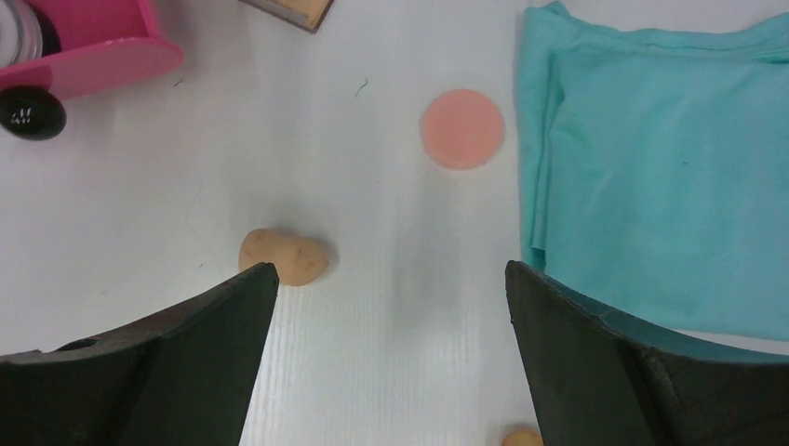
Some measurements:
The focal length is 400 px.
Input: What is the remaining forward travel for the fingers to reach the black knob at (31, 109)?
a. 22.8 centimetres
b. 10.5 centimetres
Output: b
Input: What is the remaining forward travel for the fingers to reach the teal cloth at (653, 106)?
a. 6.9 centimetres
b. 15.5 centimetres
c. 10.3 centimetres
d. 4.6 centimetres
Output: b
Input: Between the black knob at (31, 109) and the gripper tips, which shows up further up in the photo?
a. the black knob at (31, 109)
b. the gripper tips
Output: a
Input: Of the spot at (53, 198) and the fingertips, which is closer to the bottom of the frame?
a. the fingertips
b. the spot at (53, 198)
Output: a
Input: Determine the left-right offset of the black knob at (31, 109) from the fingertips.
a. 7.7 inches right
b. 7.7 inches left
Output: b
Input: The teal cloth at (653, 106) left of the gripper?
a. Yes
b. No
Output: b
